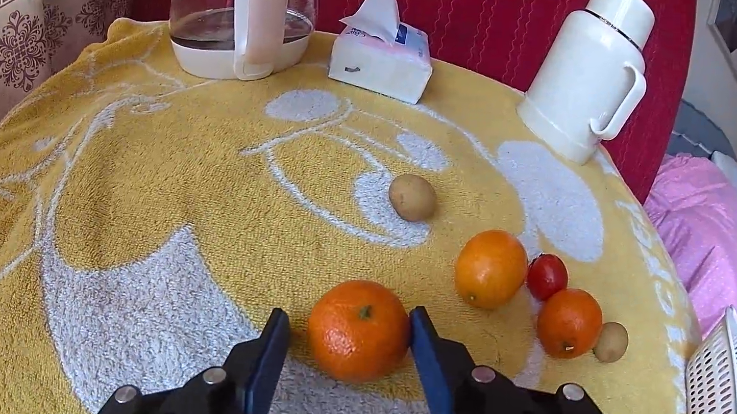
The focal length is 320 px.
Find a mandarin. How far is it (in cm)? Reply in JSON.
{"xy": [358, 331], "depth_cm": 10.4}
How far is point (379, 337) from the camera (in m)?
0.104
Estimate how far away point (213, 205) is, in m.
0.156
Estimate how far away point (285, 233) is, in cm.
15.8
